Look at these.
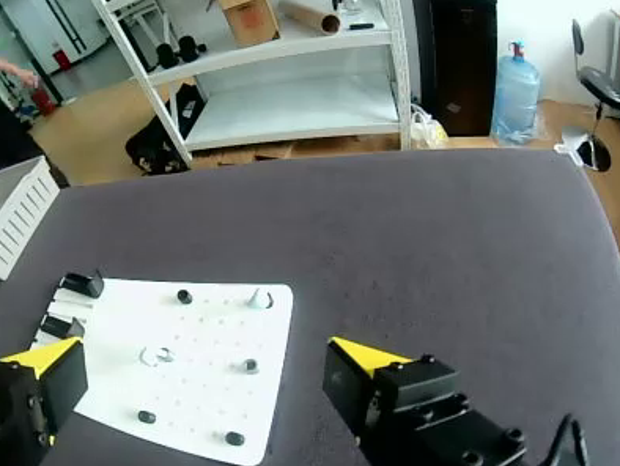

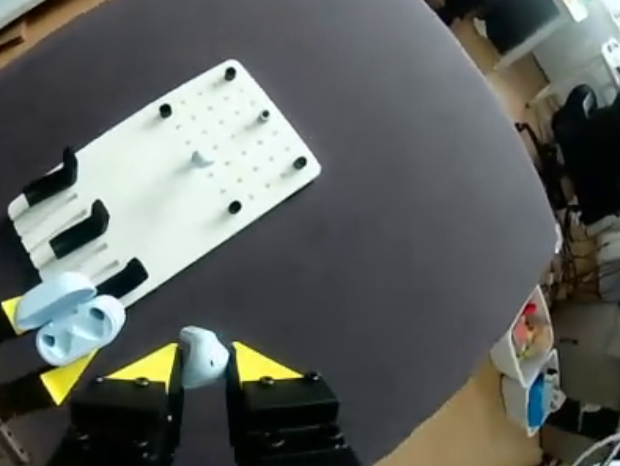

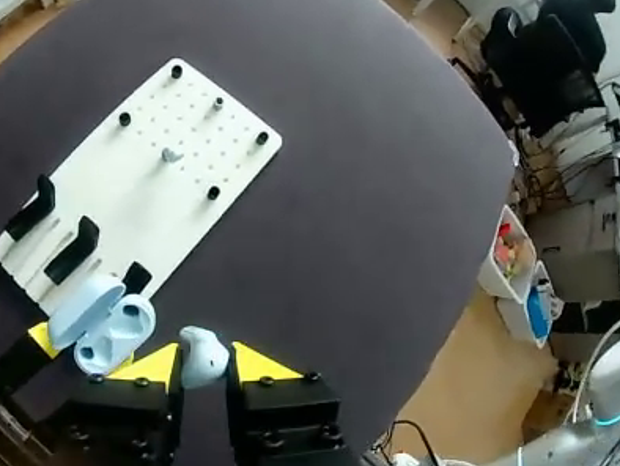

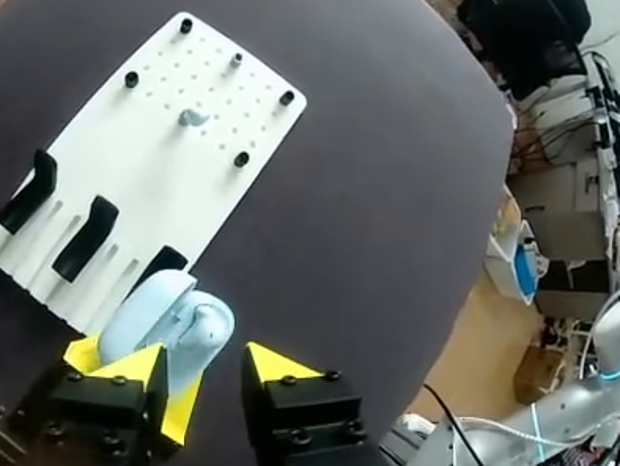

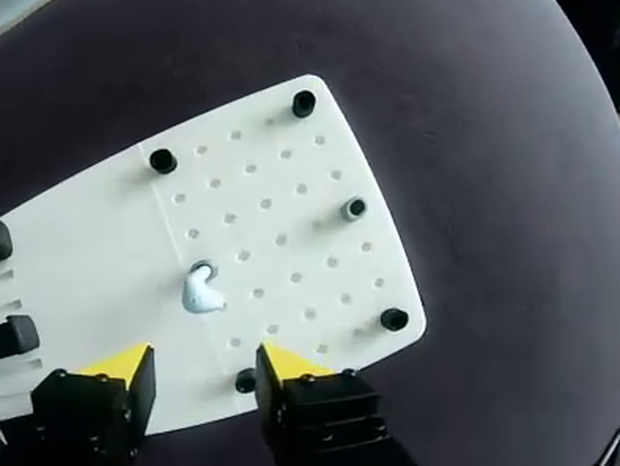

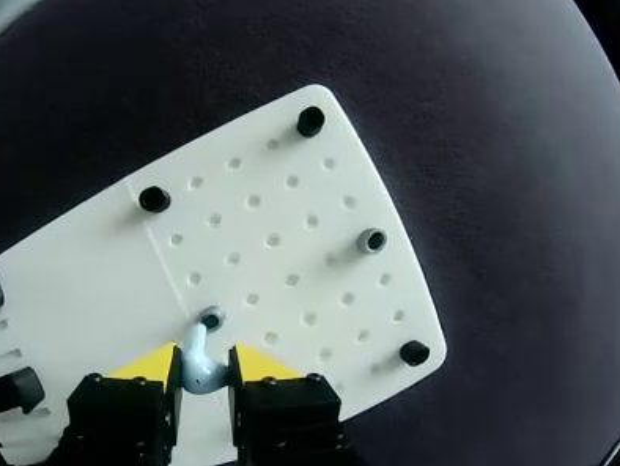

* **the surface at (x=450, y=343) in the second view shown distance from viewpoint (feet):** 1.3
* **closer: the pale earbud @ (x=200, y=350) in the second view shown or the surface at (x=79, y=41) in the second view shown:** pale earbud @ (x=200, y=350) in the second view shown
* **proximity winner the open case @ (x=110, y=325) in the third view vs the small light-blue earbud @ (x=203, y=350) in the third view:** small light-blue earbud
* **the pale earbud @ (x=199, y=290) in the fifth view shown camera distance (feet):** 0.4
